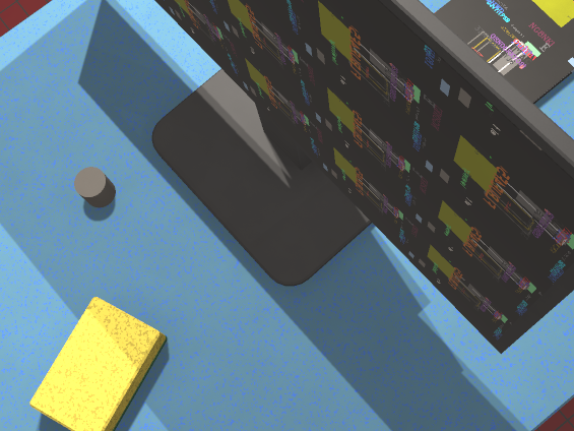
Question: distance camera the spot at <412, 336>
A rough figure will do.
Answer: 76 cm.

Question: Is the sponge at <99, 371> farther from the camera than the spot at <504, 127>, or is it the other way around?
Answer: The sponge at <99, 371>.

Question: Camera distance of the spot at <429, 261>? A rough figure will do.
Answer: 60 cm.

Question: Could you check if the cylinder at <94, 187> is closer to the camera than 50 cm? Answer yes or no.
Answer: No.

